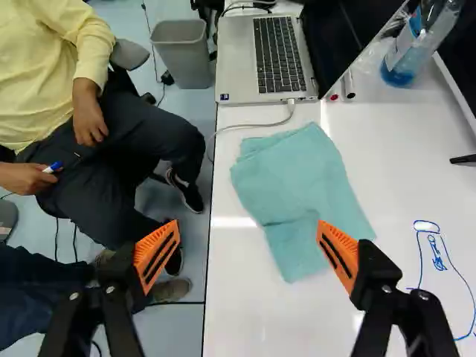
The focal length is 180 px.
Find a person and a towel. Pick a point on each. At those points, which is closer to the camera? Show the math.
Person: at (68, 89), depth ≈ 51.4 cm
Towel: at (301, 187), depth ≈ 28.8 cm
Compare the depths: 28.8 < 51.4
Closer: towel
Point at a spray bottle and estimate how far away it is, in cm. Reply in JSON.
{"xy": [416, 48], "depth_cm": 32.5}
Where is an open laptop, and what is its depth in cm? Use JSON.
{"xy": [260, 62], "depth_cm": 41.7}
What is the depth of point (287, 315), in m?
0.25
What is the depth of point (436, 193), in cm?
30.5
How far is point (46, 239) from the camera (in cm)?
106.4
